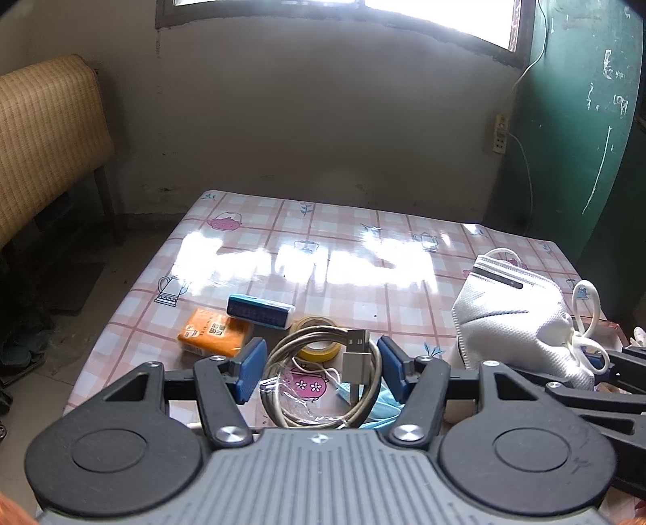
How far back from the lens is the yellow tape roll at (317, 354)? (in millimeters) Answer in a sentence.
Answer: In this image, the depth of the yellow tape roll at (317, 354) is roughly 323 mm.
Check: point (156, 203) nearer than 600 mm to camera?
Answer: No
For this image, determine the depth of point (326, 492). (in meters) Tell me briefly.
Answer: The camera sees point (326, 492) at a depth of 0.043 m.
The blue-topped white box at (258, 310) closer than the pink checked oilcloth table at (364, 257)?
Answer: Yes
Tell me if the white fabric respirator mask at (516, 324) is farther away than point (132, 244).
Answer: No
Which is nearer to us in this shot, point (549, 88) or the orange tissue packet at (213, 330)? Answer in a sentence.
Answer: Of point (549, 88) and the orange tissue packet at (213, 330), nearest the camera position is the orange tissue packet at (213, 330).
